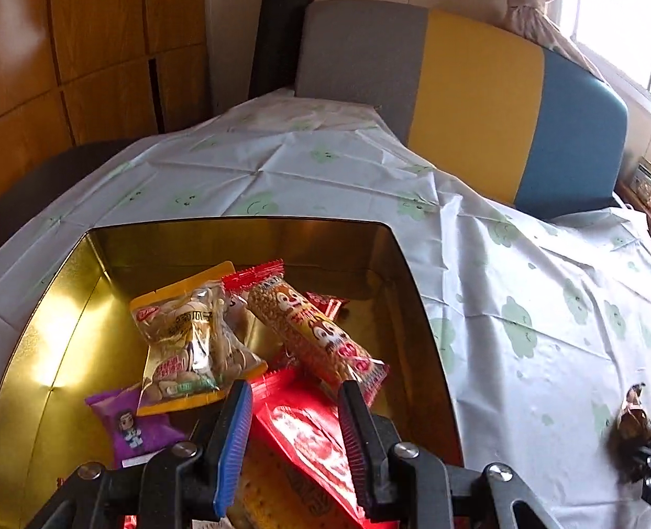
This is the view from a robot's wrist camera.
Does the long red-ended bar @ column 312, row 335 lie beyond 70 mm of the camera? Write 1 for yes and 0 for no. Answer: 1
depth from camera for the gold-lined box @ column 56, row 315 Answer: 186 mm
What's the camera's distance to the red pack @ column 307, row 435? Answer: 140 mm
Which sits closer to the camera, the spot at pixel column 529, row 292 or the purple pack @ column 134, row 425, in this frame? Answer: the purple pack @ column 134, row 425
Depth reading at the yellow seed bag @ column 187, row 341? Answer: 171 mm
